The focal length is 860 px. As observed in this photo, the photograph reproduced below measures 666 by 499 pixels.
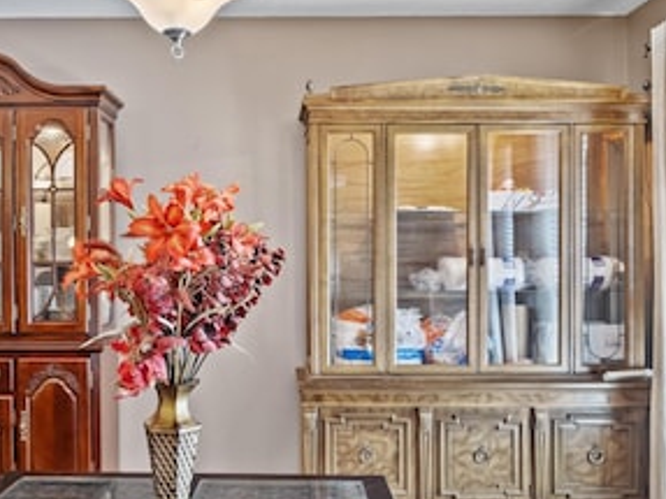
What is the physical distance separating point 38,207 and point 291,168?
4.20ft

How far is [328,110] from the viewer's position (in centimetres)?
400

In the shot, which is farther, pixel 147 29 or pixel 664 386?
pixel 147 29

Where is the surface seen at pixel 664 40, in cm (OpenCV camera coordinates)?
(141, -89, 380)

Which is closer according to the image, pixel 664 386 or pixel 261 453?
pixel 664 386

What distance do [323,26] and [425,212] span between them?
117 centimetres

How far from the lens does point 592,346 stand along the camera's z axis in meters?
4.08

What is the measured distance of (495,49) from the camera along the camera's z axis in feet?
15.0

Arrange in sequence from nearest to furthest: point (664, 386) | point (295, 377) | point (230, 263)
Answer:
1. point (230, 263)
2. point (664, 386)
3. point (295, 377)

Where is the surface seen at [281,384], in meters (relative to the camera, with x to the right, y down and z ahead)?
(-0.27, 0.70, 4.45)

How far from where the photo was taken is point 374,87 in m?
4.04

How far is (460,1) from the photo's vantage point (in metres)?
4.28

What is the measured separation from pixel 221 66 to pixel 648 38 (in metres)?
2.12

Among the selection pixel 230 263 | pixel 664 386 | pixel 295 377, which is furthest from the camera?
pixel 295 377

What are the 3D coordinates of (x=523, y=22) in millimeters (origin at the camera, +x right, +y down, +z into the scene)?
(979, -1176, 4571)

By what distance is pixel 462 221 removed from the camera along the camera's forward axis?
4067 mm

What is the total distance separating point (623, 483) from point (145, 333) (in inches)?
107

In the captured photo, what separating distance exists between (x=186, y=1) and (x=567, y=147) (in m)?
2.31

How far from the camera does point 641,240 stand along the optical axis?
4062 mm

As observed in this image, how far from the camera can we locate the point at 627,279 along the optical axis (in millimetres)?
4086

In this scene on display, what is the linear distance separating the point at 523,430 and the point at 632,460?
526mm

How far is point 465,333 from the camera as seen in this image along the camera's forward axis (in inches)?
160
